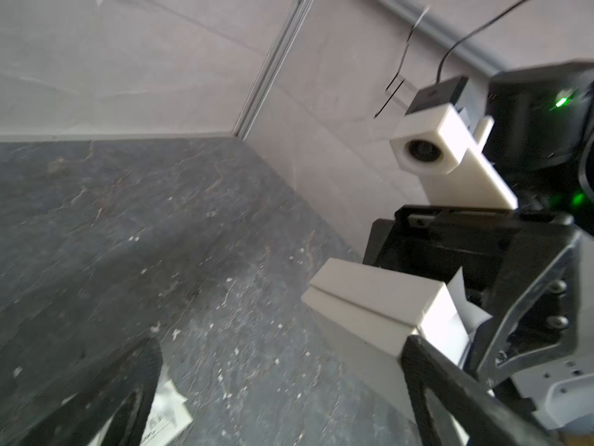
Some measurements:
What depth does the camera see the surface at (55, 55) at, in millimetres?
roughly 329 millimetres
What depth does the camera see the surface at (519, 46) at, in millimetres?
roughly 509 millimetres
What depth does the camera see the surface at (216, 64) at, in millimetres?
roughly 570 millimetres
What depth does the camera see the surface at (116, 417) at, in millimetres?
roughly 78 millimetres
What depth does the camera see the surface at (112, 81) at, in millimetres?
roughly 412 millimetres
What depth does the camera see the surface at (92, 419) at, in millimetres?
roughly 63 millimetres
